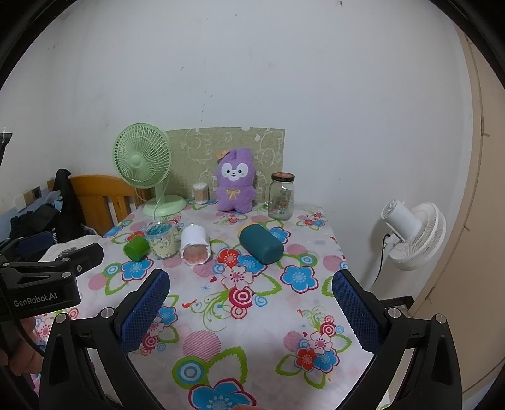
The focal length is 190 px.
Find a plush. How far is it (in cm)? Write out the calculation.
Pixel: (235, 171)
Edge pixels: (235, 149), (236, 210)
Apparent size = √((236 - 235)² + (210 - 149)²) = 61 px
Physical size ≈ 21.9 cm
Depth = focal length × physical size / apparent size = 190 × 21.9 / 61 = 68.2 cm
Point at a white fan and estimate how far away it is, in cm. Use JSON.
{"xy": [418, 234], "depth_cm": 50.9}
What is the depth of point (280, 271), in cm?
40.4
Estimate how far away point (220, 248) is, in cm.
47.9
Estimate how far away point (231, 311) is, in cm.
30.7
